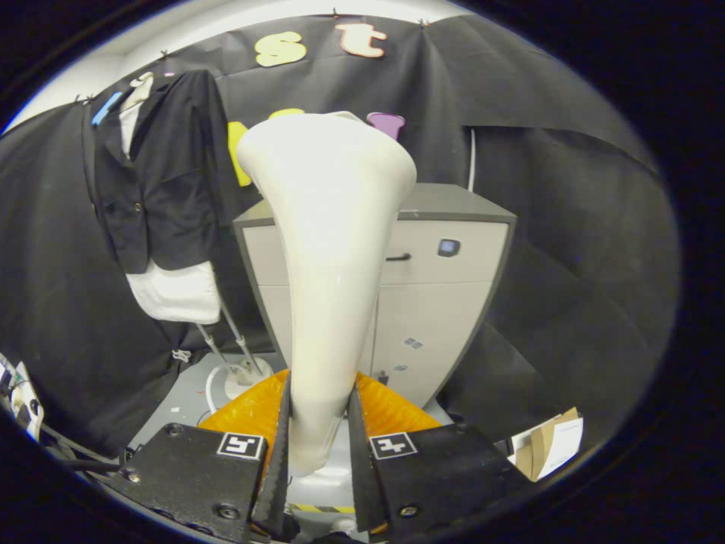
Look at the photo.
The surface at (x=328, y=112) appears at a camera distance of 26.2 inches.
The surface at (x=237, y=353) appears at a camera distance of 42.3 inches.
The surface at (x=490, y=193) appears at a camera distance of 29.2 inches.
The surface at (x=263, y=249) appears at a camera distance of 15.9 inches.
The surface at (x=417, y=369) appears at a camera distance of 24.4 inches.
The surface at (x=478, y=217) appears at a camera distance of 14.9 inches.
